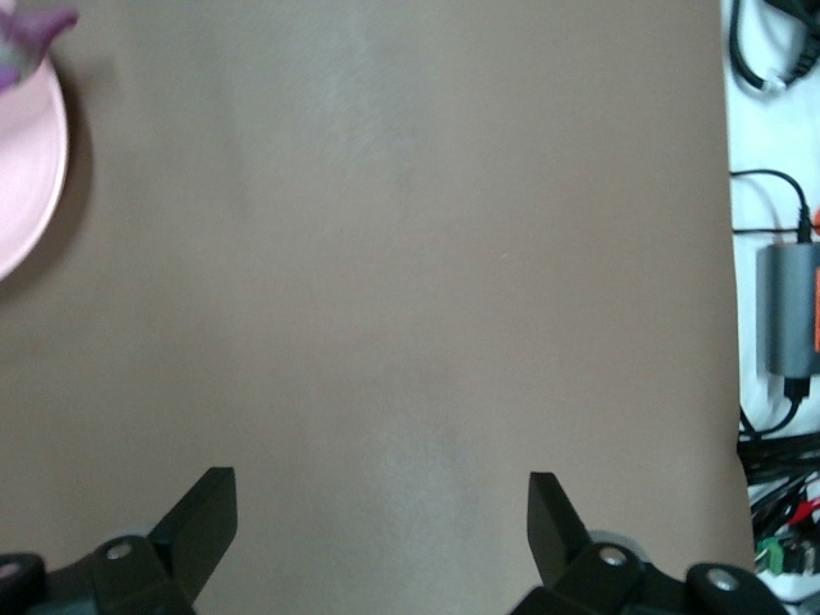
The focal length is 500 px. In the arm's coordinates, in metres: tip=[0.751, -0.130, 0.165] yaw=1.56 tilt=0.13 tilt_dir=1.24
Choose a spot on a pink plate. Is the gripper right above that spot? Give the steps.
Pink plate: pixel (32, 109)
Spot straight below the gripper: (368, 376)
Error right in the picture ~ -0.181 m
Error up in the picture ~ 0.162 m
Picture right, in the arm's axes = (cos(yaw), sin(yaw)) = (cos(1.56), sin(1.56)) = (0.011, 1.000)
Picture up, in the arm's axes = (-sin(yaw), cos(yaw)) = (-1.000, 0.011)
Move = error right * picture right + error up * picture up = -0.181 * (0.011, 1.000) + 0.162 * (-1.000, 0.011) = (-0.164, -0.179) m
Goal = tip + move = (0.751, -0.130) + (-0.164, -0.179) = (0.587, -0.309) m
Length of the move = sqrt((-0.164)**2 + (-0.179)**2) = 0.243 m
Lined up (within 0.02 m)? 0.243 >= 0.02, so no
